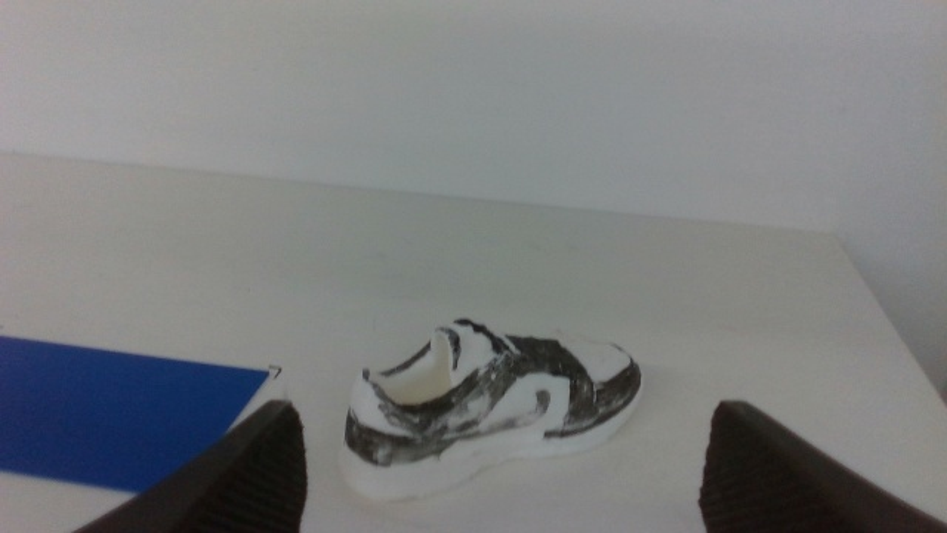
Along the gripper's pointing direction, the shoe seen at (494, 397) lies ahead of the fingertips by 19.0 centimetres.
